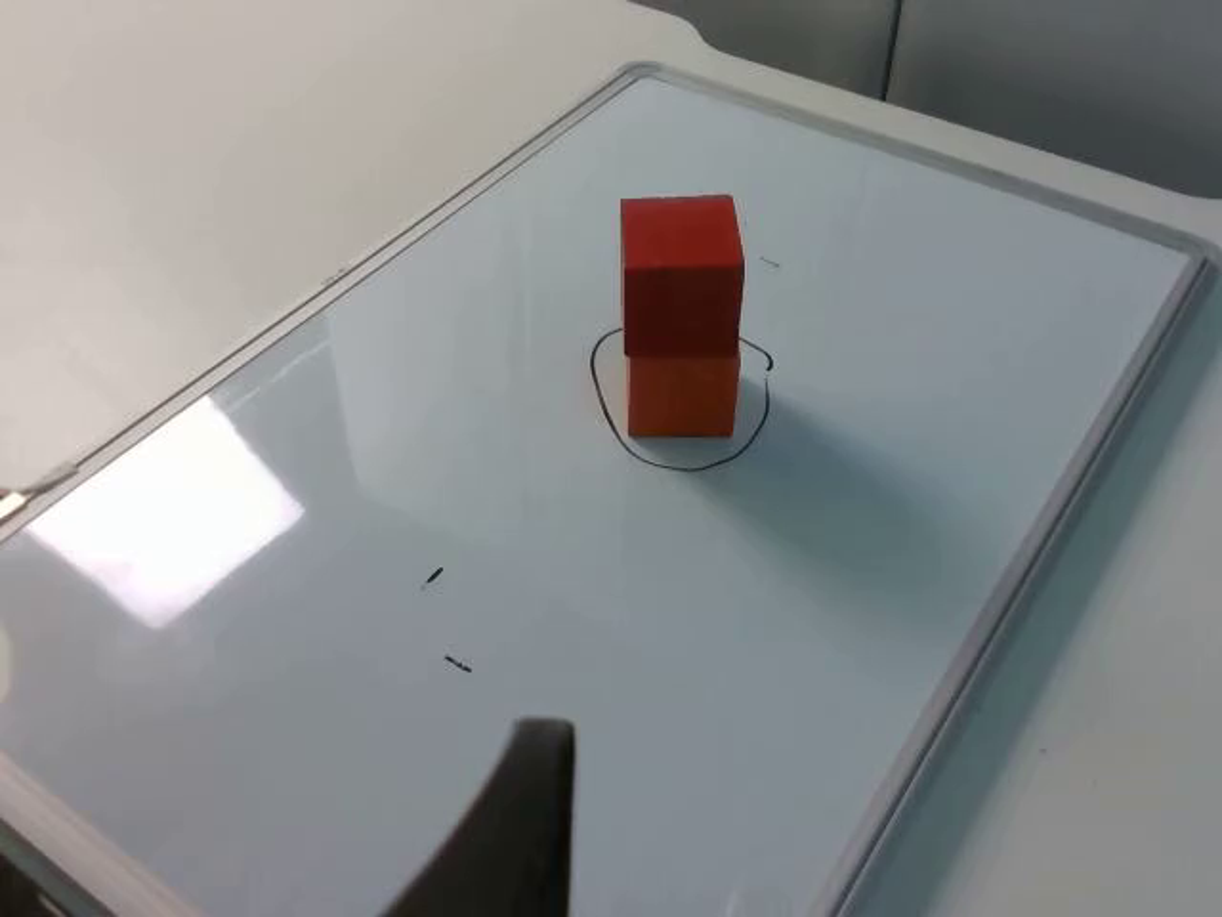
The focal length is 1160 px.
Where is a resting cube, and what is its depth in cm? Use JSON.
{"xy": [680, 247], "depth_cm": 48.0}
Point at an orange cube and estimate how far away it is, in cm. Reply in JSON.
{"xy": [680, 396], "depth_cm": 52.2}
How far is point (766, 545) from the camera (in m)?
0.502
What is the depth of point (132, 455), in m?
0.545
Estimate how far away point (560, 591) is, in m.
0.486
